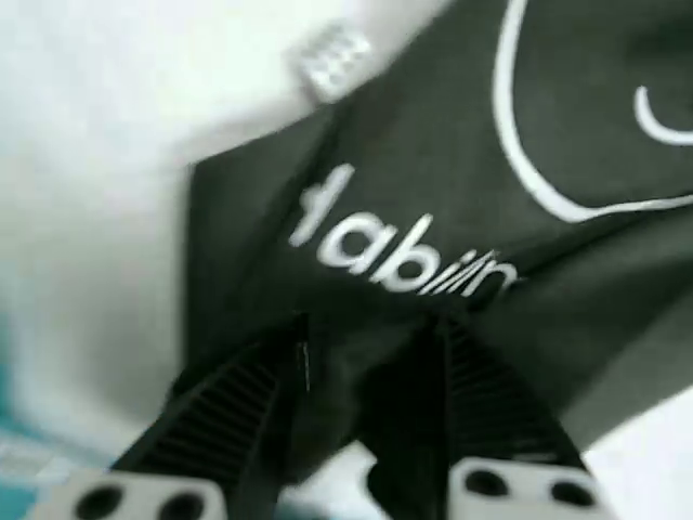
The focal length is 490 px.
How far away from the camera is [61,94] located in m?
0.100

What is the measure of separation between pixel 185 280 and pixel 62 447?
70 millimetres

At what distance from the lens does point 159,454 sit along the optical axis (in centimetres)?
8.3

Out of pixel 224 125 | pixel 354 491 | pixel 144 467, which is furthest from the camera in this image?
pixel 354 491

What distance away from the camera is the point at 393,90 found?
0.346 ft

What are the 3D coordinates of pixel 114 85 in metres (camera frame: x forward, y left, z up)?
(0.100, 0.045, 0.034)

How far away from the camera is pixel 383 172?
4.31 inches

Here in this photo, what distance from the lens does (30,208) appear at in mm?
110

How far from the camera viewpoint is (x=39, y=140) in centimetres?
10.4

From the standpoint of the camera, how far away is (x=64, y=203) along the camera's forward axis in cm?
11.1

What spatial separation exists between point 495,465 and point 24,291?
0.112 metres

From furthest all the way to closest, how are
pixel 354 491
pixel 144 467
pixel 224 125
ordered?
1. pixel 354 491
2. pixel 224 125
3. pixel 144 467

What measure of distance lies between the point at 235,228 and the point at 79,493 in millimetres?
59

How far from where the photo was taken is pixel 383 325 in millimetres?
126

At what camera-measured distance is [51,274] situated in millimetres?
119

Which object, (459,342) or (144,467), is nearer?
(144,467)

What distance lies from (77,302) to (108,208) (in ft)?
0.093

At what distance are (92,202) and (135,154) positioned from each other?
1.6 centimetres

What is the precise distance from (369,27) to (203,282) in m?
0.069

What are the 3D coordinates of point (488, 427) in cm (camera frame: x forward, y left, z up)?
(8.7, -2.7, -3.1)

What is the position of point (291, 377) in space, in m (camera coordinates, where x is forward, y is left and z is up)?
(0.112, 0.010, -0.028)

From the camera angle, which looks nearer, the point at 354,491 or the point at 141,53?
the point at 141,53

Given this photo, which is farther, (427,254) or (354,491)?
(354,491)
